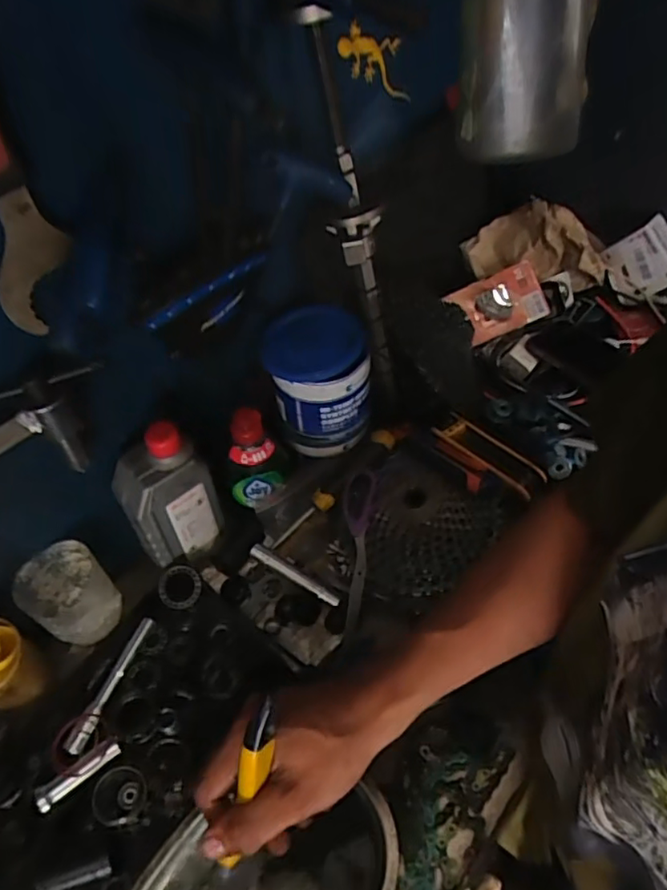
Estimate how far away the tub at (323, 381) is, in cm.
61.6
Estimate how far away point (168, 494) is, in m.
0.548
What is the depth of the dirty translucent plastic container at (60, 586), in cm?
55.6
